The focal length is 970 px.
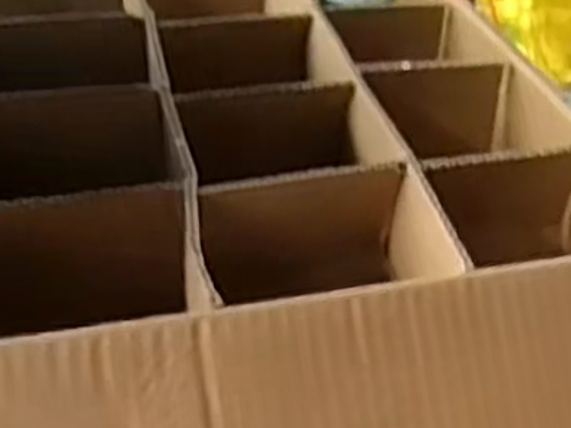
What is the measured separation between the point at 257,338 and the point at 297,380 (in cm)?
2.3

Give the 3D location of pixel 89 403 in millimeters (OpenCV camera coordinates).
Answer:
(-75, 73, 381)

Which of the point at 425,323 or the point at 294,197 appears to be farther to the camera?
the point at 294,197

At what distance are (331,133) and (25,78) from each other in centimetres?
21.6

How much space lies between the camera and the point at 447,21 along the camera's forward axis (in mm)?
742

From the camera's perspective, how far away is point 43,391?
1.241ft

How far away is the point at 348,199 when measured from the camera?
512 mm

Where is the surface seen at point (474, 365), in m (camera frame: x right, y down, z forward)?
(0.081, 0.065, 0.411)

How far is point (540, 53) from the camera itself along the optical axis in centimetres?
221.0

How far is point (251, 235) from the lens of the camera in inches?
19.55

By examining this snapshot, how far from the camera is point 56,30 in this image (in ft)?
2.237

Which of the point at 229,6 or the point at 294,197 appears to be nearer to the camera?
the point at 294,197

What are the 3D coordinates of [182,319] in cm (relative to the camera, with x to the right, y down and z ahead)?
(-4.1, 4.2, 39.4)

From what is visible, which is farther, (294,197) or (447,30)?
(447,30)

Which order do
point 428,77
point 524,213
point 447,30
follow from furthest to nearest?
point 447,30 > point 428,77 > point 524,213

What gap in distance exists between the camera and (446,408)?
0.407 metres

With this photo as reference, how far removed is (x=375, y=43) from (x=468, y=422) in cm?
41.7

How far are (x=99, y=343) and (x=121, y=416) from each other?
0.030m

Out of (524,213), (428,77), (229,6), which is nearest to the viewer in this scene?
(524,213)

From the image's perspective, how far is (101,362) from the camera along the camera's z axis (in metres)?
0.384

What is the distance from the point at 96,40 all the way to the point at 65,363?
1.189 feet

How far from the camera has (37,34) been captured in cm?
67.7

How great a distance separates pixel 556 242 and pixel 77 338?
0.318 m
